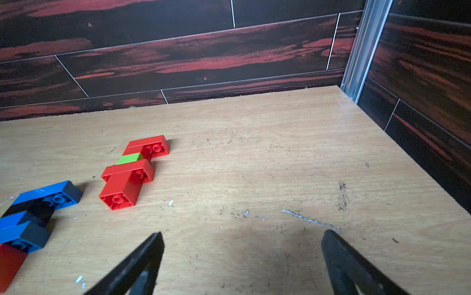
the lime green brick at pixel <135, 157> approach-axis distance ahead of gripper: 167 mm
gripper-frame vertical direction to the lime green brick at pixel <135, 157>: Down
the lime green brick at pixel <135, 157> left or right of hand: Left
